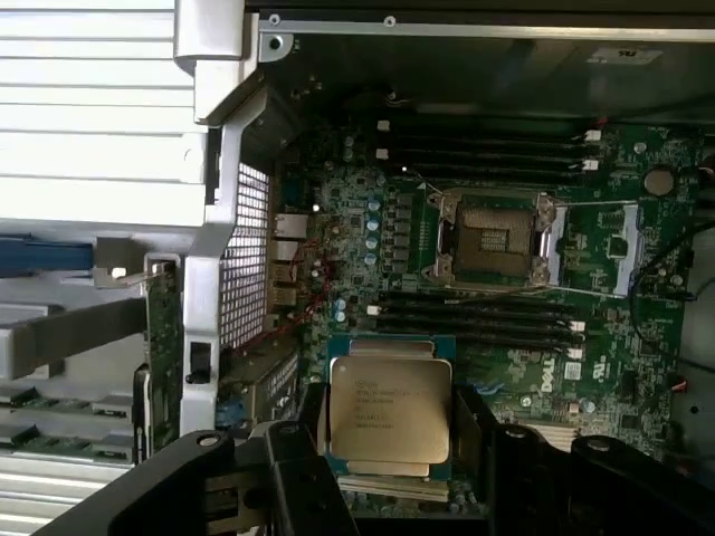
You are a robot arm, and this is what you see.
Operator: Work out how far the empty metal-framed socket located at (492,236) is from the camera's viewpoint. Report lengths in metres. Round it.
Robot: ~0.33 m.
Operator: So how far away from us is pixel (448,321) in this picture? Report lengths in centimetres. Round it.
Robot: ~34 cm.
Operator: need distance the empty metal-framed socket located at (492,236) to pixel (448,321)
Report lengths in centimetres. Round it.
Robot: ~7 cm.
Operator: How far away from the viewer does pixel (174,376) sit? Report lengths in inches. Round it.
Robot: ~14 in.
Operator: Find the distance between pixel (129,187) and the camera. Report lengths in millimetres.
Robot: ~379 mm.
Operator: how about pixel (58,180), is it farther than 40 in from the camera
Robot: No.
